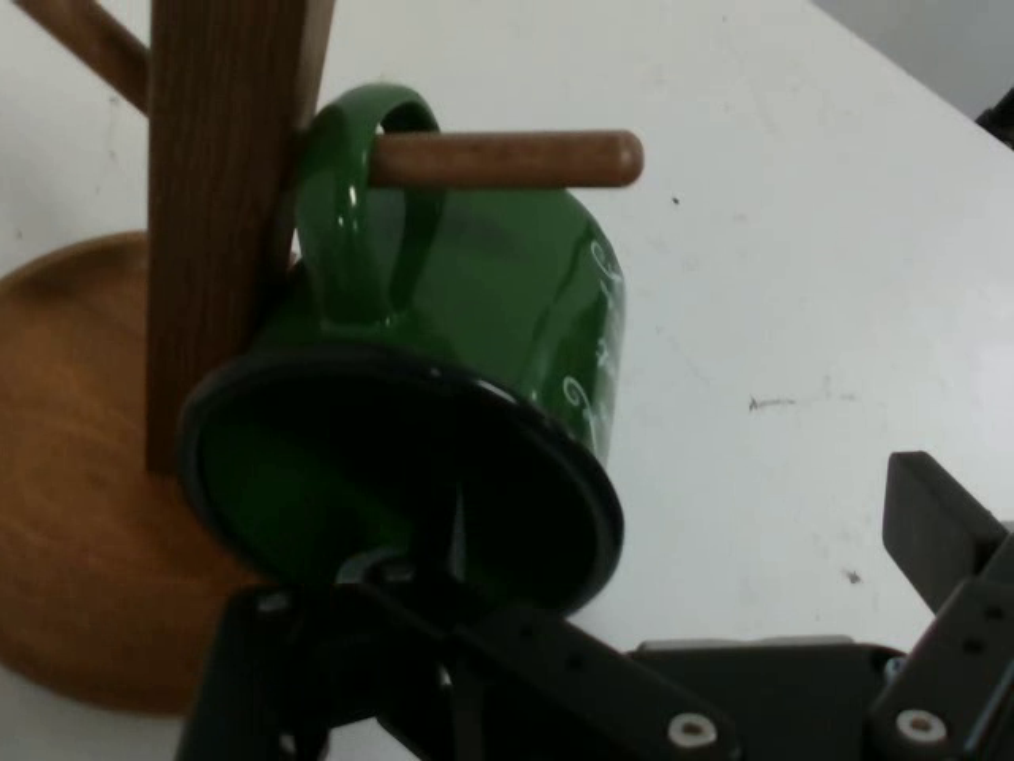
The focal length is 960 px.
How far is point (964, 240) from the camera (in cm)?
46.3
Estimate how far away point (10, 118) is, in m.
0.325
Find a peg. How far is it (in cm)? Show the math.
Pixel: (507, 159)
Edges: (371, 159), (644, 159)
Size in the image = 644 - 371 = 273 px
True size ≈ 4.6 cm
Distance = focal length · true size / size in the image = 960 · 4.6 / 273 = 16.2 cm
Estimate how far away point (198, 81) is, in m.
0.149
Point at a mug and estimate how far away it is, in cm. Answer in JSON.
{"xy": [476, 316], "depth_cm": 17.4}
